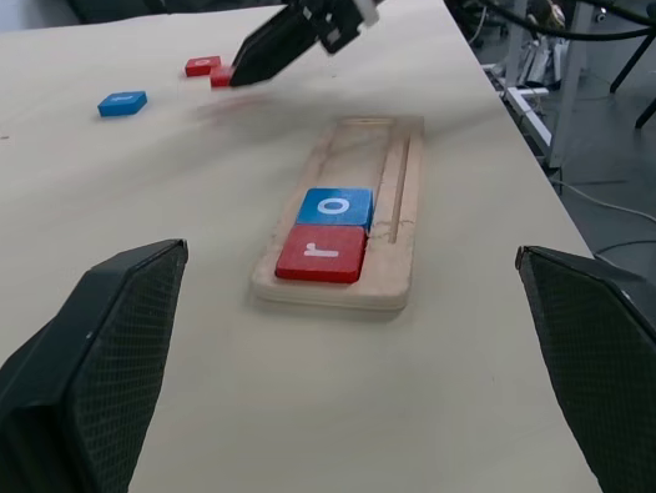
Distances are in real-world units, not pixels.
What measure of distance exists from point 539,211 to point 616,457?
0.551ft

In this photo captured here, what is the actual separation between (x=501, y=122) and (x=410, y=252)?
0.512ft

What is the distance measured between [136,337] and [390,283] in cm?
11.5

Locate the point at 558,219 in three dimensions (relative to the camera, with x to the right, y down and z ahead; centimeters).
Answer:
(10.2, -1.2, 21.8)

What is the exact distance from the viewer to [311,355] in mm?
168

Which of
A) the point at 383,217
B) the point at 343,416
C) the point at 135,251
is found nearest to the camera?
the point at 135,251

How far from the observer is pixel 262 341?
0.577 feet

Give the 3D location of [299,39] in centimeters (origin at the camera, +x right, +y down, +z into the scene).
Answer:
(-1.9, -13.6, 31.6)

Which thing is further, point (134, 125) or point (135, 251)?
point (134, 125)

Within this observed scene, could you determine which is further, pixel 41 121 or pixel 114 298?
pixel 41 121

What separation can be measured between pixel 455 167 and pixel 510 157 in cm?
3.1

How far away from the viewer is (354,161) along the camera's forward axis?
26.5 centimetres

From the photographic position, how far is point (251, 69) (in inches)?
13.52

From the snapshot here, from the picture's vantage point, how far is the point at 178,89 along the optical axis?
41.9cm

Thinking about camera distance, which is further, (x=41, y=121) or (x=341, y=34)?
(x=41, y=121)

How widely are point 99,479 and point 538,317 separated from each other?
81mm

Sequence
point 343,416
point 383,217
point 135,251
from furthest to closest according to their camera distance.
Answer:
point 383,217 → point 343,416 → point 135,251

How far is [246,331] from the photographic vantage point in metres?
0.18

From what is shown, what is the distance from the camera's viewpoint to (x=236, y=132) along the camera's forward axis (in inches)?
12.78

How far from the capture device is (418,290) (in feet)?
0.63

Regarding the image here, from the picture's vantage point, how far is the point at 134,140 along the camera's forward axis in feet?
1.10

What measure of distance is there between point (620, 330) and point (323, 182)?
0.19m

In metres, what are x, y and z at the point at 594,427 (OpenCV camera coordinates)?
(0.041, 0.028, 0.077)
